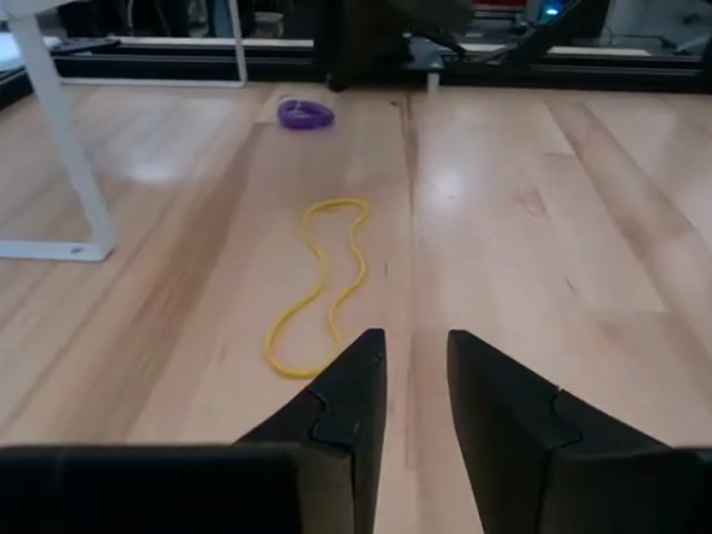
> i need the depth for the spot at pixel 571,98
[A] 49.3 centimetres [B] 28.7 centimetres
[A]
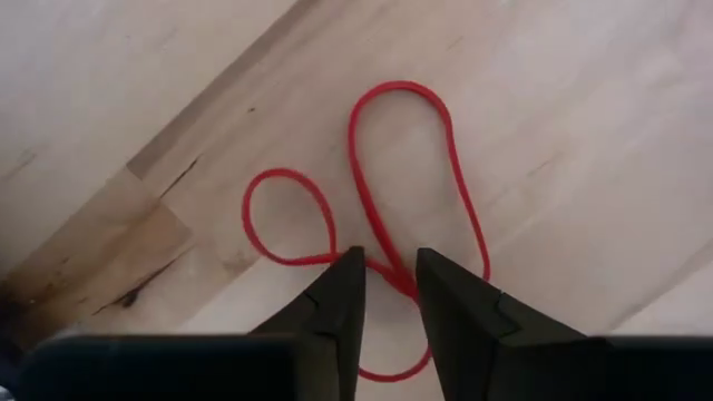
> i need the depth for the spot at pixel 270,292
[A] 1.8 centimetres [B] 3.2 centimetres [C] 10.6 centimetres [D] 5.9 centimetres
[C]
